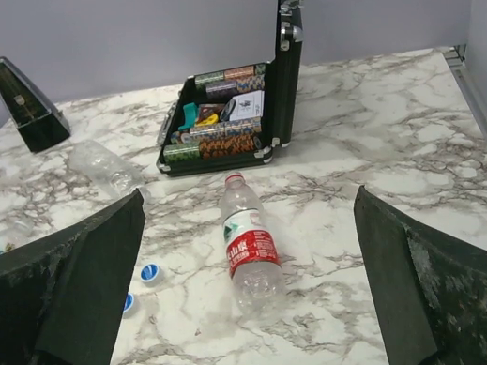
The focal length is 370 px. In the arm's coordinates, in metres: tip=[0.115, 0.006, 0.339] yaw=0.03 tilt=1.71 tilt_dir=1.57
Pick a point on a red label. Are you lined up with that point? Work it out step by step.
Red label: at (253, 246)
Going straight down, the gripper lands: below the picture
Offset right in the picture ≈ -0.067 m
Offset up in the picture ≈ 0.166 m
Picture right, in the arm's axes = (cos(yaw), sin(yaw)) = (cos(0.03), sin(0.03)) = (1.000, 0.030)
Picture up, in the arm's axes = (-sin(yaw), cos(yaw)) = (-0.030, 1.000)
Move = offset right × picture right + offset up × picture up = -0.067 × (1.000, 0.030) + 0.166 × (-0.030, 1.000) = (-0.072, 0.164) m
Target = tip + move = (0.115, 0.006) + (-0.072, 0.164) = (0.043, 0.170) m
Distance to move = √((-0.072)² + 0.164²) = 0.179 m
Lined up (within 0.02 m)? 0.179 ≥ 0.02, so no
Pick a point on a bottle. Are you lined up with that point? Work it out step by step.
Bottle: at (255, 269)
Going straight down, the gripper lands: below the picture
Offset right in the picture ≈ -0.065 m
Offset up in the picture ≈ 0.134 m
Picture right, in the arm's axes = (cos(yaw), sin(yaw)) = (cos(0.03), sin(0.03)) = (1.000, 0.030)
Picture up, in the arm's axes = (-sin(yaw), cos(yaw)) = (-0.030, 1.000)
Move = offset right × picture right + offset up × picture up = -0.065 × (1.000, 0.030) + 0.134 × (-0.030, 1.000) = (-0.069, 0.132) m
Target = tip + move = (0.115, 0.006) + (-0.069, 0.132) = (0.046, 0.138) m
Distance to move = √((-0.069)² + 0.132²) = 0.149 m
Lined up (within 0.02 m)? 0.149 ≥ 0.02, so no
